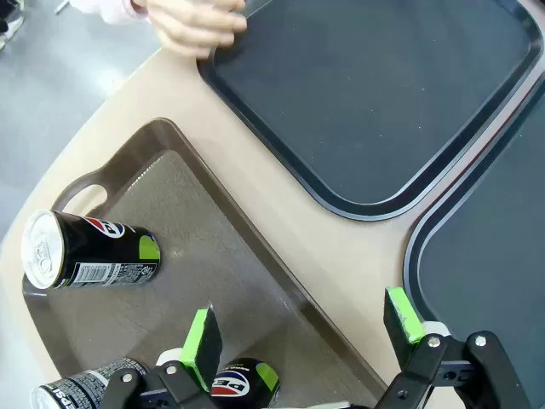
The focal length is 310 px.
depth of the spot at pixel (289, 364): 9.1 inches
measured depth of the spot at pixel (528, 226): 8.0 inches
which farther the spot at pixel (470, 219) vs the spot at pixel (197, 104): The spot at pixel (197, 104)
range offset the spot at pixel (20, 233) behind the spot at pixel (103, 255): 5.2 inches
